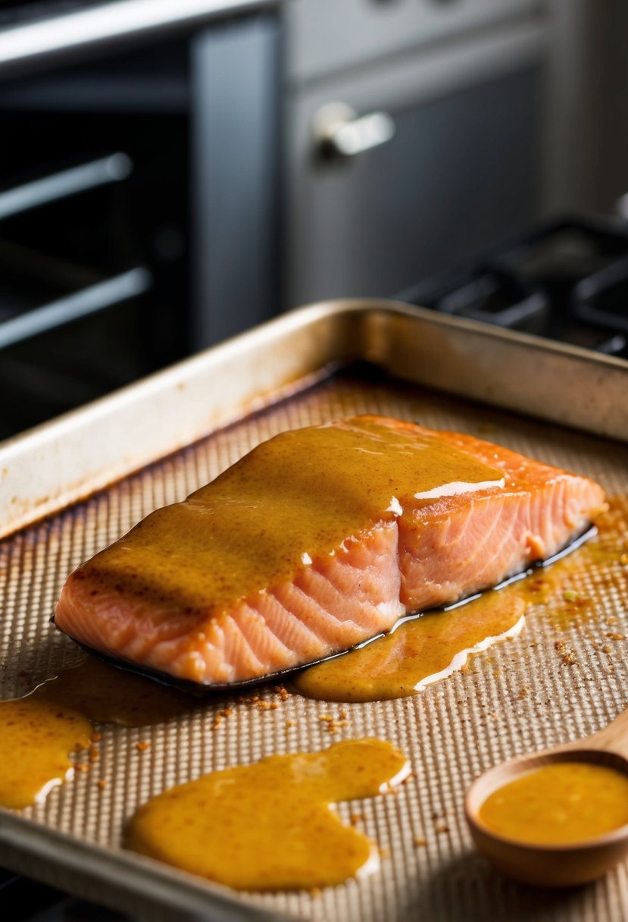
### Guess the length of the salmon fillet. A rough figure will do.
7 inches

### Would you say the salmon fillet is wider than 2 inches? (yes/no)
yes

